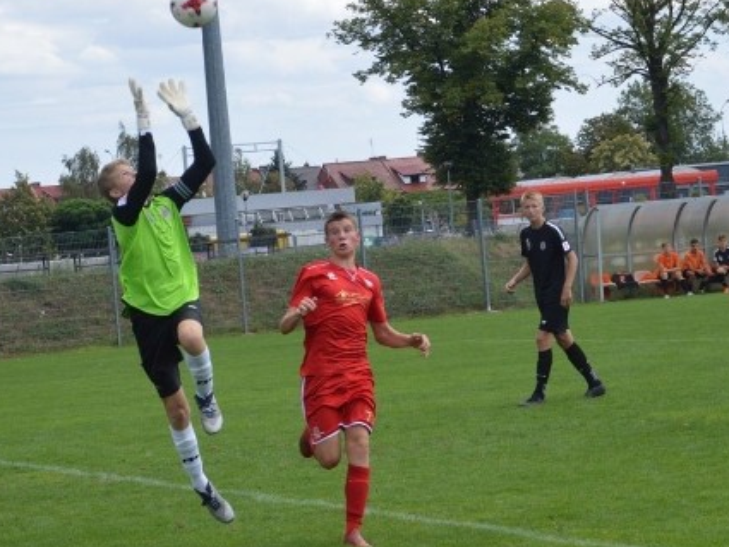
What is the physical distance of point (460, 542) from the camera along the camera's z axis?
9725mm

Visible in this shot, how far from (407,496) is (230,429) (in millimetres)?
5756

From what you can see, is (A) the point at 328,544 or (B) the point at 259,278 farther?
(B) the point at 259,278

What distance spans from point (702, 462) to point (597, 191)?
54.9m

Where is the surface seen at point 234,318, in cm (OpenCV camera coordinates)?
(-327, 112, 4124)

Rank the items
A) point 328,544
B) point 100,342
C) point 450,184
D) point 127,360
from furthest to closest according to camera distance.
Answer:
1. point 450,184
2. point 100,342
3. point 127,360
4. point 328,544

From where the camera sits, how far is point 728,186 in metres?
67.0

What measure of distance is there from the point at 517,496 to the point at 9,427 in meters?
9.75

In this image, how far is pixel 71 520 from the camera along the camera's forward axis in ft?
38.7

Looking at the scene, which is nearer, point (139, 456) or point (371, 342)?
point (139, 456)

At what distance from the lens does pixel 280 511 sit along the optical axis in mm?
11483

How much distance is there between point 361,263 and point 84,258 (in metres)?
6.77

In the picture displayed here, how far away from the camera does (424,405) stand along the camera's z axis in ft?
59.9

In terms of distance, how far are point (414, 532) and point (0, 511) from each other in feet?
12.5

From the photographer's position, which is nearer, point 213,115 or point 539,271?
point 539,271

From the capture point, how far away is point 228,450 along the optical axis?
50.4 ft

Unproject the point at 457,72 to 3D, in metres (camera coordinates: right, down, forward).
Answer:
(2.88, -6.23, 50.57)

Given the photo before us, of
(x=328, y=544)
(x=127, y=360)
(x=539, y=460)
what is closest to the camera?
(x=328, y=544)

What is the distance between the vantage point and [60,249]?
131ft

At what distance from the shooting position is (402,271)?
42723mm

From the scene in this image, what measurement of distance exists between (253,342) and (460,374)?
14.4 meters

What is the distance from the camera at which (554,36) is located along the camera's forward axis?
5032 cm

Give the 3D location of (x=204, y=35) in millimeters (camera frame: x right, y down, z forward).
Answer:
(-3962, -5930, 40743)
